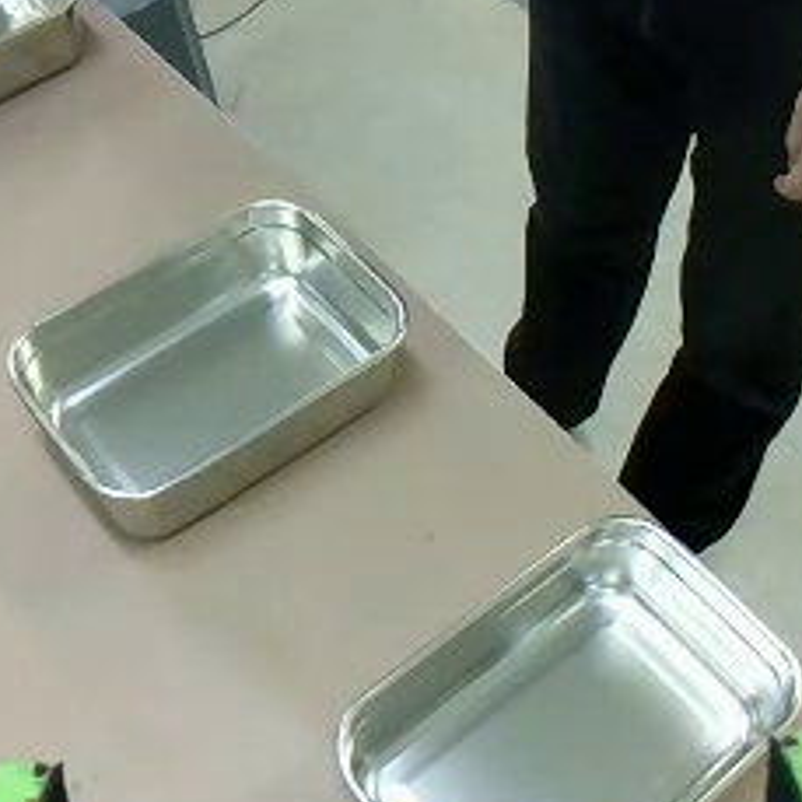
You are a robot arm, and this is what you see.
How far back from the lens is the container at pixel 246,344 in inches? Round it. 27 in
Work out how long the container at pixel 246,344 is. I need it in inches. Round it. 7 in
